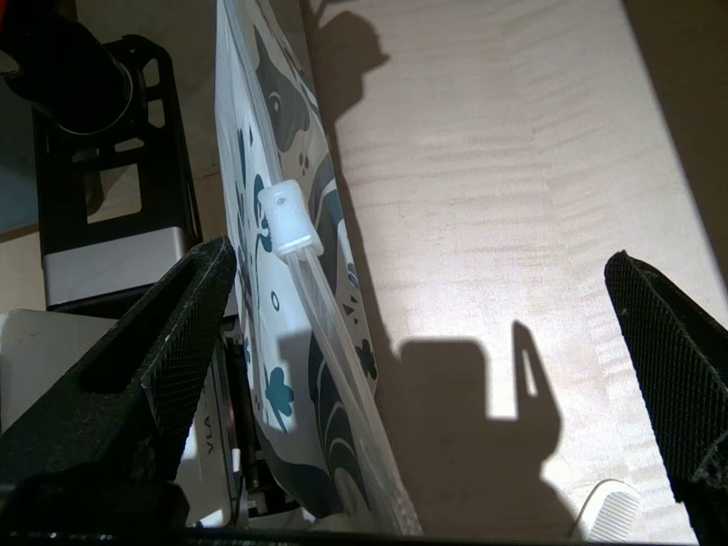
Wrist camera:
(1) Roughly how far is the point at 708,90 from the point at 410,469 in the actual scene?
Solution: 11.4 in.
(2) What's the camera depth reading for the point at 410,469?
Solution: 10.8 in.
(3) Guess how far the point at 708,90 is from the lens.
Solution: 11.4 in.
